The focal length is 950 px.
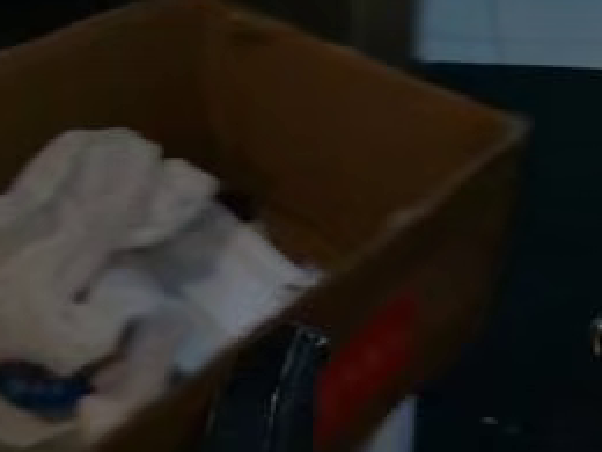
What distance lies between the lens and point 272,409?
0.088 metres

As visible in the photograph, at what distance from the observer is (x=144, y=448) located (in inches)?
16.41

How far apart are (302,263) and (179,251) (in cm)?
15.2

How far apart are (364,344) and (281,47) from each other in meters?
0.267

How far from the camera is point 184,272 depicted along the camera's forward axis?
628 mm

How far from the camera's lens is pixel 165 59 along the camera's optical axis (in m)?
0.756

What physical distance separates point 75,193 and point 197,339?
115 millimetres

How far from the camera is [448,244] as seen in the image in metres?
0.565

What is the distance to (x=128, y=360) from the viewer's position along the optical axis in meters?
0.554

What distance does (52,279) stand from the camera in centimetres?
54.7

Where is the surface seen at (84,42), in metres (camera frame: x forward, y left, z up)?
(0.700, 0.154, 0.131)

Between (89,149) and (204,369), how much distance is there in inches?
8.56

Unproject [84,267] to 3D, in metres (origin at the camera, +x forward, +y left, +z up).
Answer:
(0.556, 0.122, -0.024)

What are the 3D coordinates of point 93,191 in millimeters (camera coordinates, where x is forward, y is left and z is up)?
(584, 123, 21)

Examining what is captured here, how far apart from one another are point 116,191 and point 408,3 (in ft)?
1.214

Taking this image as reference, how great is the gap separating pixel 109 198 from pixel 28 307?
0.083 metres

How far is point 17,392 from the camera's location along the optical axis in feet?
1.876

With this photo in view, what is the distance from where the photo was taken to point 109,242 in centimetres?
57.1
